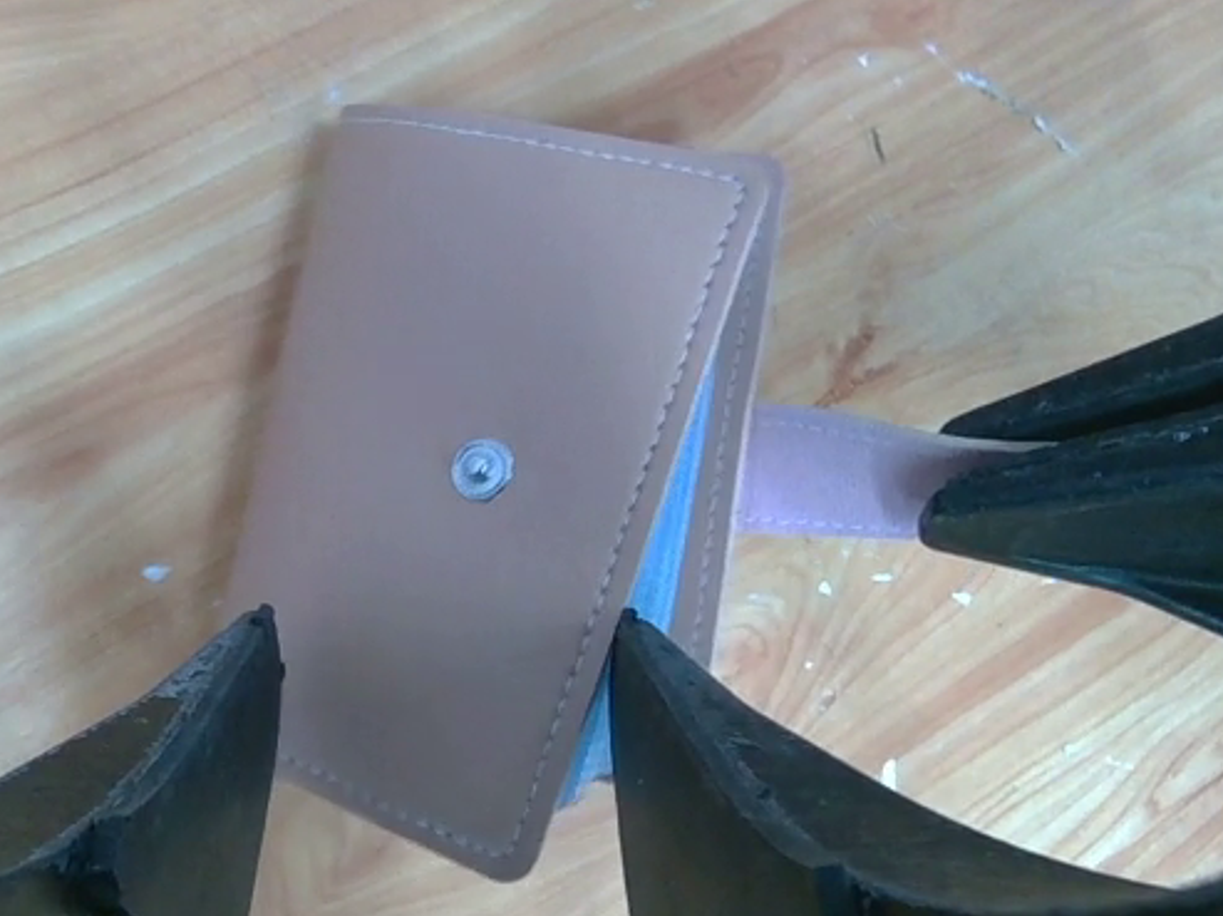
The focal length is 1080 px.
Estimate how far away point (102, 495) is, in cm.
18.1
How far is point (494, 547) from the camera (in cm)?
15.1
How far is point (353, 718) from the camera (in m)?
0.154
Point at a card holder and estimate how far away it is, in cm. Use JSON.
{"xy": [499, 497], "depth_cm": 15.2}
